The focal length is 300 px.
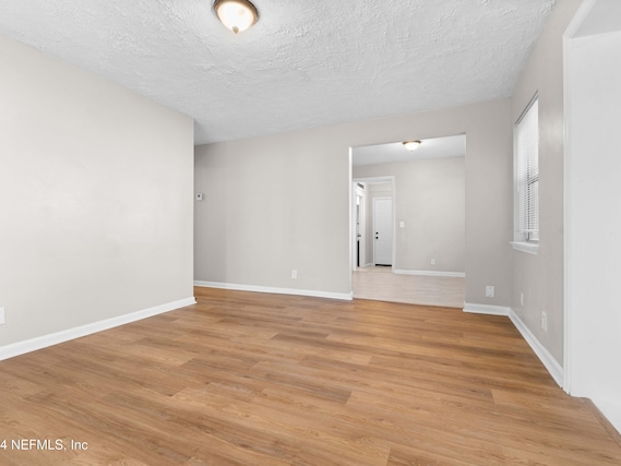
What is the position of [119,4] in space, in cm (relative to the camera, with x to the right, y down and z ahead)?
(-124, -149, 197)

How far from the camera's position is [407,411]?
1528mm

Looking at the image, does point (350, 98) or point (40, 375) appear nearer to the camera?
point (40, 375)

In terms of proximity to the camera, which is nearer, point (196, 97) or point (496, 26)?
point (496, 26)

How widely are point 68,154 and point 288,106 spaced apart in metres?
2.25

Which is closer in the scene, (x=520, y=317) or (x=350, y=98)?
(x=520, y=317)

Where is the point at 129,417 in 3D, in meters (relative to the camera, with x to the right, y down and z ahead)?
(-0.91, 0.93, 1.52)

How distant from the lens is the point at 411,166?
674 cm

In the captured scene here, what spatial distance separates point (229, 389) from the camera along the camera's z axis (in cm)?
179

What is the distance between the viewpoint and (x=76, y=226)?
9.07 feet

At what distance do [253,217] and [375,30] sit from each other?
3201 mm

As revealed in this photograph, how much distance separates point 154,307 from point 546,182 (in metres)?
3.91

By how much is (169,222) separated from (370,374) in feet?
9.63

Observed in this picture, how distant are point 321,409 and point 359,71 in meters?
2.75

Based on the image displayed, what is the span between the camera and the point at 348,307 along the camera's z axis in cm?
372

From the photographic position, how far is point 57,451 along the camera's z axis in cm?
129

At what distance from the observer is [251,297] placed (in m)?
4.32

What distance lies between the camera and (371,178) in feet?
23.2

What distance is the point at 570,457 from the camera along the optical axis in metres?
1.20

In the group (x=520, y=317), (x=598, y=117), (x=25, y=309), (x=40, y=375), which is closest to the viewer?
(x=598, y=117)

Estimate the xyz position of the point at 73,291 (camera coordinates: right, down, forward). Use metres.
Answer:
(-2.13, 0.53, 2.73)

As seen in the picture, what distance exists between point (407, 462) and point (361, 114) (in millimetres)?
3571

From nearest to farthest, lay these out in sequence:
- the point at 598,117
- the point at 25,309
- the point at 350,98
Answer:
1. the point at 598,117
2. the point at 25,309
3. the point at 350,98
